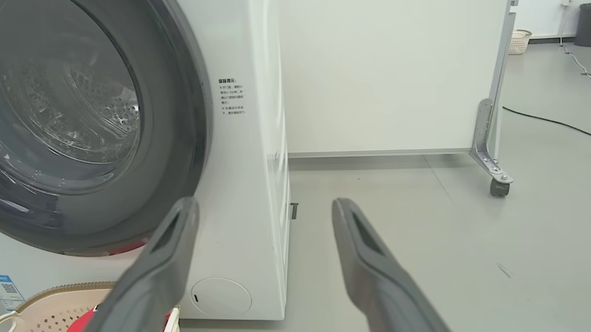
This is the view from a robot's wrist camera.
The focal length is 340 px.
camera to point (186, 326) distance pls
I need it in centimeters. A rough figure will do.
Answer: 61 cm
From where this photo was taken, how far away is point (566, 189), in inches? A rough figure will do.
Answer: 40 in
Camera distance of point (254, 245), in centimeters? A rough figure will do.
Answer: 51 cm
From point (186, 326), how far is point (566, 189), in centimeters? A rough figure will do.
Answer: 104 cm
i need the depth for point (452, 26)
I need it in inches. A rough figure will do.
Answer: 36 in
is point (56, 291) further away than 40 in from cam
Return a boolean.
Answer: false
